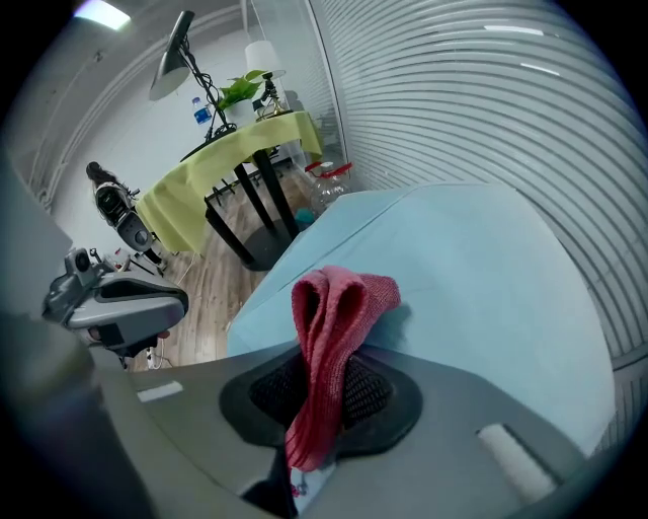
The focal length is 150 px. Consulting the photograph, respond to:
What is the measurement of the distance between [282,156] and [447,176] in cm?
321.4

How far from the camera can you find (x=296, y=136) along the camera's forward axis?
444mm

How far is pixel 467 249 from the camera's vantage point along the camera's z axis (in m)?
0.100

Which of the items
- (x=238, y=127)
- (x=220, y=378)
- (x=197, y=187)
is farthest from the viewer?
(x=238, y=127)

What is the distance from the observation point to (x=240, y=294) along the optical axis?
95.3 centimetres

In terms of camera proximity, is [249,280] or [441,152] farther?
[249,280]

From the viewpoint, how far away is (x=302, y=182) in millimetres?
1872

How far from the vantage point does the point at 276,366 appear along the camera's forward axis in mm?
65

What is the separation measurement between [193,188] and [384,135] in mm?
635

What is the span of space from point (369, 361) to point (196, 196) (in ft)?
1.798

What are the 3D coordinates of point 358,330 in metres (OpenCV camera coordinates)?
(0.018, 0.037, 0.075)

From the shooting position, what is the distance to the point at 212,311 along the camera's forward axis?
0.915 m

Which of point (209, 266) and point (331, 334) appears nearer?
point (331, 334)

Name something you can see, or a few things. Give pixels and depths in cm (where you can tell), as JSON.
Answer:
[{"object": "desk lamp", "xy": [174, 56]}, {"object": "small water bottle", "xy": [204, 110]}, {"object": "potted plant", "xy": [241, 92]}, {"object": "yellow-green cloth", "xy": [218, 163], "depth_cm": 34.6}]

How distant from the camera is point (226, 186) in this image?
2450mm

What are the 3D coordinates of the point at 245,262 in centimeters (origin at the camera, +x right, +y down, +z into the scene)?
(-59.6, 1.0, 108.4)

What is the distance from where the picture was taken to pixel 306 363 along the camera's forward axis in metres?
0.081

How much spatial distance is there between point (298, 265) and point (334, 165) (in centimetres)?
59.2
